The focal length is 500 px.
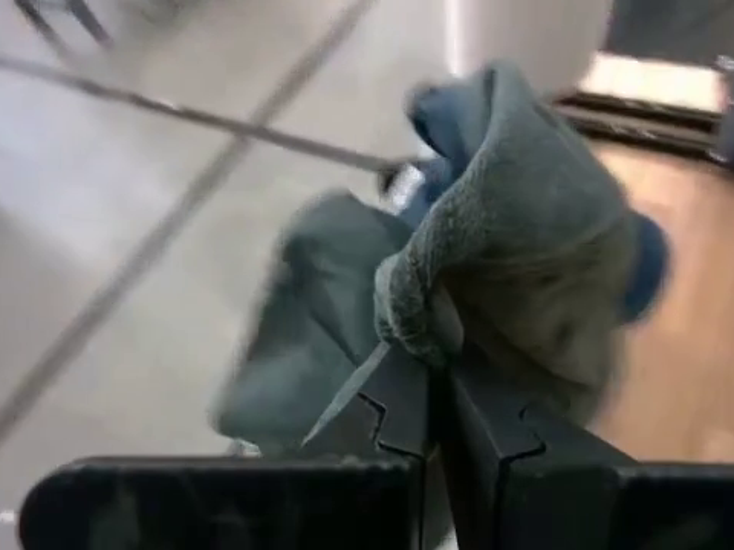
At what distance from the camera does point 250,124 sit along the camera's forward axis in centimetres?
239.1

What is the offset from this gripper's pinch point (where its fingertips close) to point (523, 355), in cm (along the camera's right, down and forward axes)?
(2.4, -0.1, 0.9)

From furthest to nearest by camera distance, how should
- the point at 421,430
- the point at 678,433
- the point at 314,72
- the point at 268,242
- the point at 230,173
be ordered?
the point at 314,72 > the point at 230,173 > the point at 268,242 > the point at 678,433 > the point at 421,430

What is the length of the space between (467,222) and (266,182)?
210.0 cm

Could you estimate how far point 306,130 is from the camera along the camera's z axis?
7.571 feet

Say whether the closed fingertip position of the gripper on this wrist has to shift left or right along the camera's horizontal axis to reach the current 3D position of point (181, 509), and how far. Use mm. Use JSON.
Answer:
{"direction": "left", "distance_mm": 27}

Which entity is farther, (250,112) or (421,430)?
(250,112)

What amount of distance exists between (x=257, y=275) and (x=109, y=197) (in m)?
0.952

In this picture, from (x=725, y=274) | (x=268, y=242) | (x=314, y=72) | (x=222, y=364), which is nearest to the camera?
(x=725, y=274)

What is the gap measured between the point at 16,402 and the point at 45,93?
201.5 cm

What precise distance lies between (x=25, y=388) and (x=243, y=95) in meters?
1.670

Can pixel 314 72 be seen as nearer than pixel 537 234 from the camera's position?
No

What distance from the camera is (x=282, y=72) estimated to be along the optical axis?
2663 millimetres

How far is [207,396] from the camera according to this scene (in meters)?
1.557

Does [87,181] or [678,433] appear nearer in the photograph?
[678,433]

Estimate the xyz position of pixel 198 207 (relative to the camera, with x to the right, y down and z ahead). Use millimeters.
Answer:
(-710, -287, 2112)

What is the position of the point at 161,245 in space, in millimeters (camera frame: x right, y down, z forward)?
(-822, -119, 2009)

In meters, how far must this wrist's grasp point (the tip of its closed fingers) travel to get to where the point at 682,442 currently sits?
0.479

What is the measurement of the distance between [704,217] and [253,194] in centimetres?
176.1

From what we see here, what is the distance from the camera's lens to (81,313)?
1.875 metres

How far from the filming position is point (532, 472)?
5.3 centimetres

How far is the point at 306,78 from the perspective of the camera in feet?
8.476

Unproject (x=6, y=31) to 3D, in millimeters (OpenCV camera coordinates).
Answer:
(-2474, -1678, 3475)

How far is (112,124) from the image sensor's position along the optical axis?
2623 mm

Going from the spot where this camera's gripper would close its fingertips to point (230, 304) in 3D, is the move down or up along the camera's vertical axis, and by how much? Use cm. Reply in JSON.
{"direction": "down", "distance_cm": 8.5}

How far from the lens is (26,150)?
2601mm

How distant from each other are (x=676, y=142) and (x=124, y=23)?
142.61 inches
